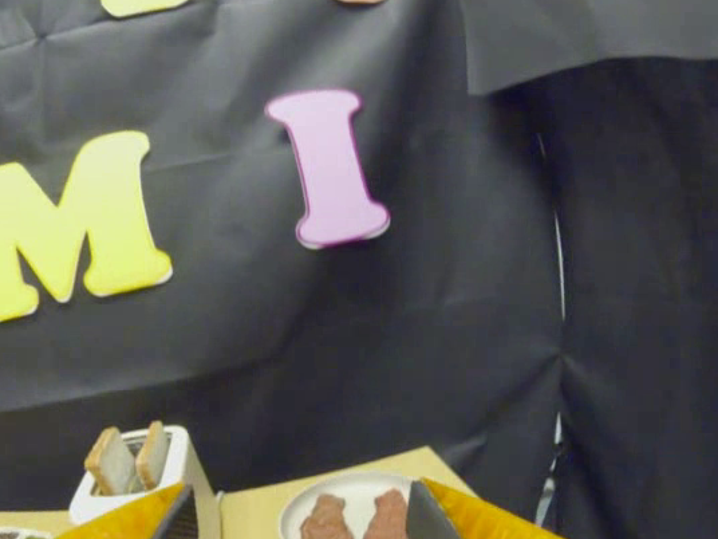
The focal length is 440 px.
What distance separates the spot at (216, 132) from the camera? No need to be exact. 0.69 m.
At what distance from the camera does the spot at (44, 409) appear? No need to be exact. 0.54 m.
Range to the spot at (31, 524)? No need to be exact. 0.40 m.
The spot at (330, 28) from the spot at (592, 350), distance? No need to be exact. 0.91 m.
